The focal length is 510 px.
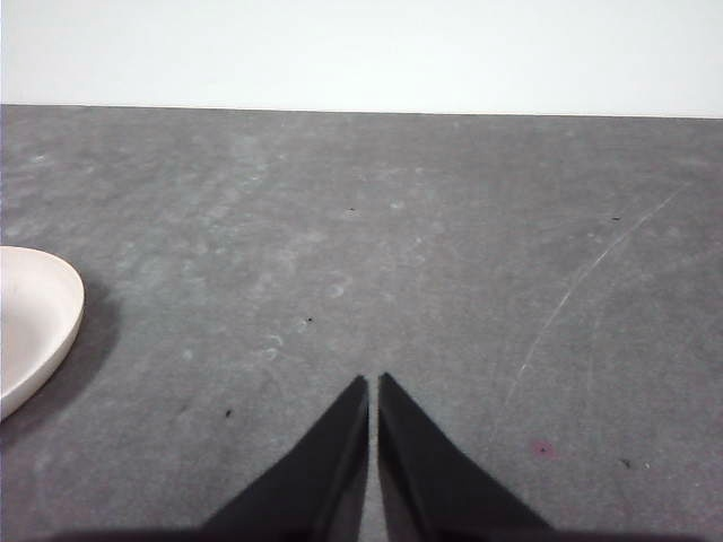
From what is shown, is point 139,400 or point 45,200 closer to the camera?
point 139,400

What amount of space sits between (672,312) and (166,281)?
33.9 cm

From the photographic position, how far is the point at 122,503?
0.841 feet

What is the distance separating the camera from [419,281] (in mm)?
356

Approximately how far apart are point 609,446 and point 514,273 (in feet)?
0.454

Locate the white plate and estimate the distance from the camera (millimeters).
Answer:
[33, 322], 351 millimeters

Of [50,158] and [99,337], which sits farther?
[50,158]

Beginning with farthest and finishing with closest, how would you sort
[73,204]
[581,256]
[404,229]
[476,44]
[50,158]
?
[476,44] → [50,158] → [73,204] → [404,229] → [581,256]

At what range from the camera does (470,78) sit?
0.666 meters

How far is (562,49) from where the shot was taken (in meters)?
0.631

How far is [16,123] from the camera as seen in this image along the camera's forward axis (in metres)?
0.644

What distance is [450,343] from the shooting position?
30.8 centimetres

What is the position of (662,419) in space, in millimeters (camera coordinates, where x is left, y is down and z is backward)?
(-148, 76, -259)

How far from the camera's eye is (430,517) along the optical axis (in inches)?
2.70

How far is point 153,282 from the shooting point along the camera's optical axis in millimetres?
367

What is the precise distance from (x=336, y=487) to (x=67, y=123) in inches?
27.58

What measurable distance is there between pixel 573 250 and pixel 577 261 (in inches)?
0.59

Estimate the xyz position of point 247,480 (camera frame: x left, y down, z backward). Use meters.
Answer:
(0.063, 0.108, -0.262)
